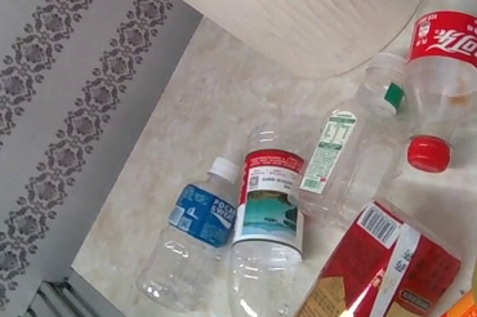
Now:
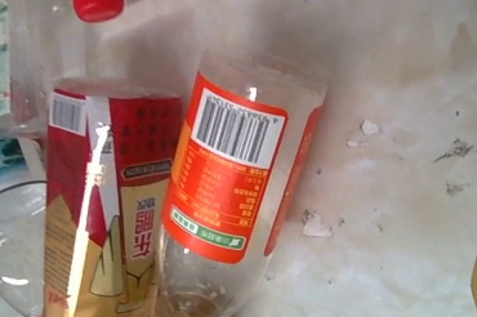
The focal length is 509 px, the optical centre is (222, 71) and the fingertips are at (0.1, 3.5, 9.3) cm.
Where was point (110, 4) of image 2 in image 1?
[437, 163]
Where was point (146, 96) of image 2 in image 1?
[444, 247]
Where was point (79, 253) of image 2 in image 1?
out of view
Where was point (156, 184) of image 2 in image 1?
[413, 315]
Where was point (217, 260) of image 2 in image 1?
out of view
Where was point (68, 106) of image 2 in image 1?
[383, 221]
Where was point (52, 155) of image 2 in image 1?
[348, 245]
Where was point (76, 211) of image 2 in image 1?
[352, 297]
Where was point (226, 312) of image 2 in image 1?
out of view
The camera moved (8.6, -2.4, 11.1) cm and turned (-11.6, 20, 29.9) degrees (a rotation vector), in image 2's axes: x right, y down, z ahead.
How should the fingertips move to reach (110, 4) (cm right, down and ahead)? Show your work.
Same point in image 1: (437, 163)
Lens distortion: small
With the camera's turn undone = (437, 163) rotated by (11.6, -20, -29.9) degrees = (245, -7)
Parallax in x = 245 - 110 = 135 px
Pixels from centre = 245 - 222 = 23 px
Depth = (focal length · move right - pixels from centre · move ahead) / parallax = (509 · 8.6 - 23 · 11.1) / 135 = (4377.4 - 255.3) / 135 = 4122.1 / 135 = 30.5 cm
Right of the camera = (x - centre x) · depth / focal length = (110 - 222) · 30.5 / 509 = -6.7 cm
Down from the camera = (y - centre y) · depth / focal length = (4 - 71) · 30.5 / 509 = -4.0 cm
Offset = (right, down, depth) - fingertips = (-6.7, -4.0, 30.5) - (0.1, 3.5, 9.3) = (-6.8, -7.5, 21.2) cm
Between the fingers? no
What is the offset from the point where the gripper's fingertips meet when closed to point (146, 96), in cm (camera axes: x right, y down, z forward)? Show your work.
Same point in image 1: (444, 247)
Lens distortion: small
With the camera's turn undone = (444, 247) rotated by (11.6, -20, -29.9) degrees = (282, 56)
Parallax in x = 282 - 146 = 136 px
Pixels from centre = 282 - 222 = 60 px
Depth = (focal length · move right - pixels from centre · move ahead) / parallax = (509 · 8.6 - 60 · 11.1) / 136 = (4377.4 - 666) / 136 = 3711.4 / 136 = 27.3 cm
Right of the camera = (x - centre x) · depth / focal length = (146 - 222) · 27.3 / 509 = -4.1 cm
Down from the camera = (y - centre y) · depth / focal length = (96 - 71) · 27.3 / 509 = 1.3 cm
Offset = (right, down, depth) - fingertips = (-4.1, 1.3, 27.3) - (0.1, 3.5, 9.3) = (-4.2, -2.2, 18.0) cm
Between the fingers? no
